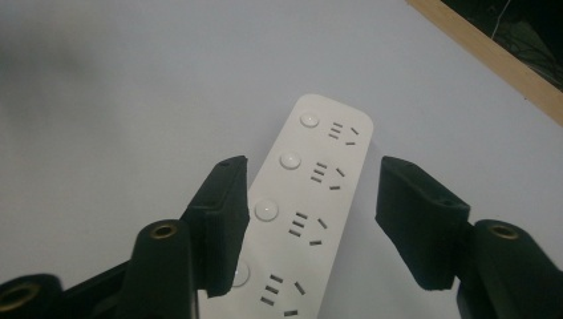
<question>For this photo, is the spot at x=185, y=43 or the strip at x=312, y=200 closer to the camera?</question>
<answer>The strip at x=312, y=200</answer>
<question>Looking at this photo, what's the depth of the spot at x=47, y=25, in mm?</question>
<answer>Approx. 299 mm</answer>
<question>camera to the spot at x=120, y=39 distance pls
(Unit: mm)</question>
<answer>Approx. 304 mm</answer>
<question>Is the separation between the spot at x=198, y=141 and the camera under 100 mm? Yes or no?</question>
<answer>No</answer>
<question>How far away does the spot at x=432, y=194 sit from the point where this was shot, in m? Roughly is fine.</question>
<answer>Approx. 0.07 m</answer>
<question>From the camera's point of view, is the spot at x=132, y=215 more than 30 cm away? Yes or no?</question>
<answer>No</answer>
